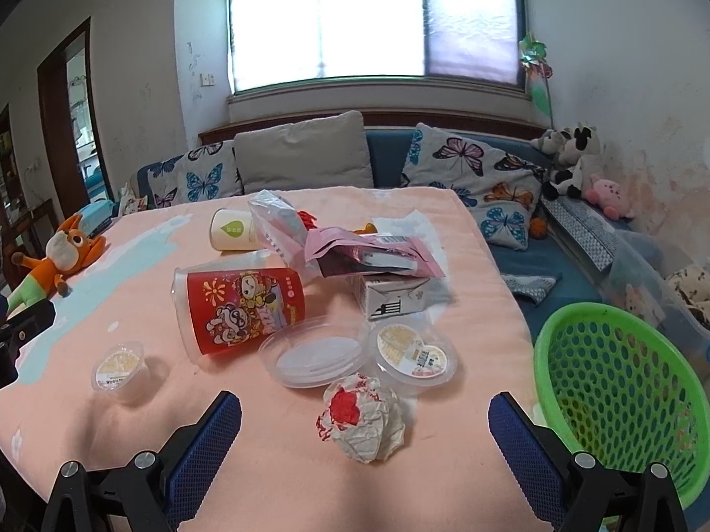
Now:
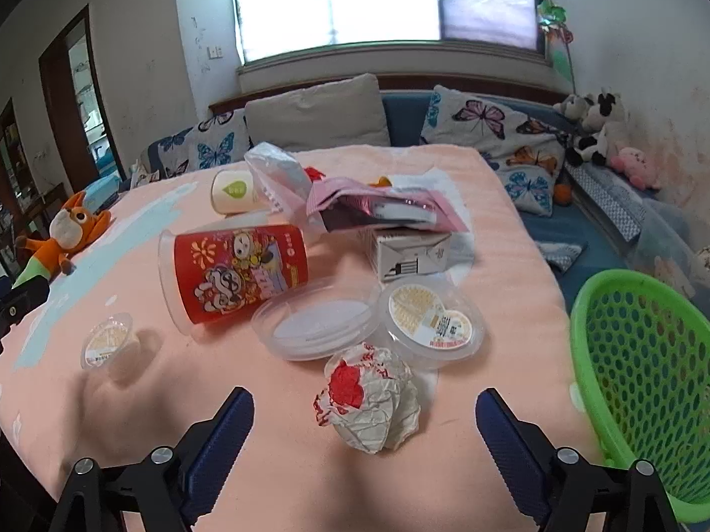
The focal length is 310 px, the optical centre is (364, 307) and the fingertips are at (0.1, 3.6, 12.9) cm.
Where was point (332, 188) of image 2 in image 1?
[327, 238]
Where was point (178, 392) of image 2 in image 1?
[187, 415]
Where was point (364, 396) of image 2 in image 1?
[360, 415]
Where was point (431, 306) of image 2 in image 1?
[412, 342]
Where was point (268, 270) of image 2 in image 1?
[271, 309]
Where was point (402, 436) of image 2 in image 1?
[390, 449]
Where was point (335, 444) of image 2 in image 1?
[335, 456]
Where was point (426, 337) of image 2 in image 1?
[408, 368]
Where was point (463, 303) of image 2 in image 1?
[439, 338]
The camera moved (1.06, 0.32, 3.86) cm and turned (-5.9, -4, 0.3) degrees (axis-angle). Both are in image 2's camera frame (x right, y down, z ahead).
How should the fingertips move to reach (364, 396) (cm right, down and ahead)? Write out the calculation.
In image 1: (360, 415)
Lens distortion: small
Corrected for the turn = (360, 415) rotated by (5.9, 4, -0.3) degrees = (382, 380)
Parallax in x = 382 - 364 = 18 px
Pixels from centre = 382 - 364 = 18 px
Depth = (focal length * move right - pixels from centre * move ahead) / parallax = (310 * 1.06 - 18 * 3.86) / 18 = (328.6 - 69.48) / 18 = 259.12 / 18 = 14.4 cm
Right of the camera ~ 0.0 cm
Down from the camera ~ 4.3 cm
From the fingertips = (right, down, depth) - fingertips = (0.0, 4.3, 14.4) - (0.1, 3.6, 12.9) = (-0.1, 0.7, 1.5) cm
Would the fingertips close on that exact spot? maybe
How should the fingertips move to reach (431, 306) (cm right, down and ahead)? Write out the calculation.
In image 1: (412, 342)
Lens distortion: small
Corrected for the turn = (412, 342) rotated by (5.9, 4, -0.3) degrees = (434, 310)
Parallax in y = 310 - 306 = 4 px, too small to triangulate
Depth by eye ~ 20.3 cm
Right of the camera = (x - centre x) * depth / focal length = (431 - 364) * 20.3 / 310 = 4.4 cm
Down from the camera = (y - centre y) * depth / focal length = (306 - 307) * 20.3 / 310 = -0.1 cm
From the fingertips = (right, down, depth) - fingertips = (4.4, -0.1, 20.3) - (0.1, 3.6, 12.9) = (4.3, -3.7, 7.4) cm
Would the fingertips close on that exact spot? no
